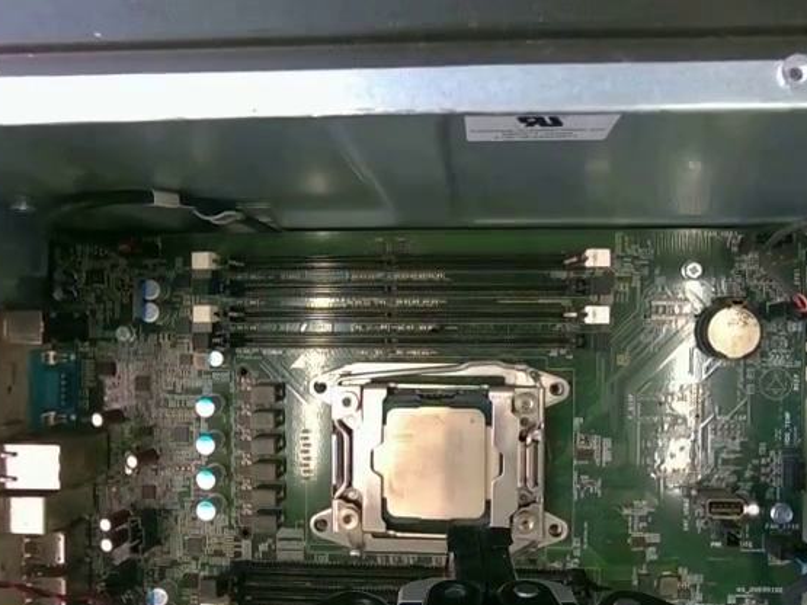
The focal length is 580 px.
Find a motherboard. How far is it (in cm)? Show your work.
Location: (310, 400)
Opposite edges: (97, 455), (801, 433)
Apparent size = sqrt((801 - 97)^2 + (455 - 433)^2) = 704 px
Physical size ≈ 28.2 cm
Depth = focal length * physical size / apparent size = 580 * 28.2 / 704 = 23.2 cm
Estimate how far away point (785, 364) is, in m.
0.223
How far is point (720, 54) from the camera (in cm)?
7.8
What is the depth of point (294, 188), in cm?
17.5
